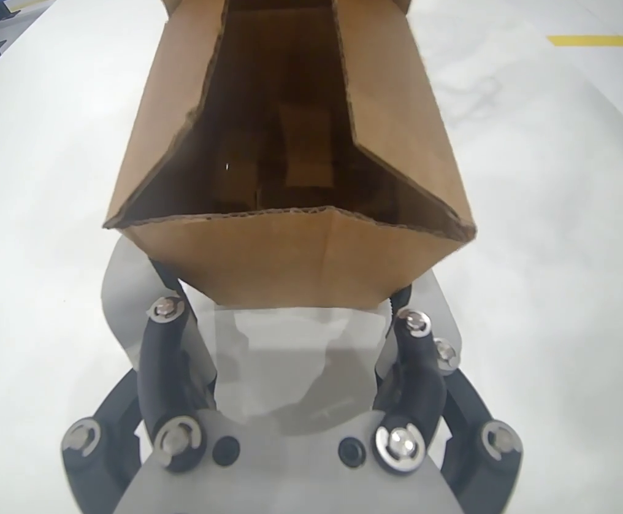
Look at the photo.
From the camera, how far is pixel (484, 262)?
6.0in.
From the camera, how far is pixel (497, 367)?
5.0in.
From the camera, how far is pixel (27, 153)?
8.0in.
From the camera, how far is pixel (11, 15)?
83.9in.
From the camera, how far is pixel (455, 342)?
3.6in.
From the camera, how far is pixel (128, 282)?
3.3in.
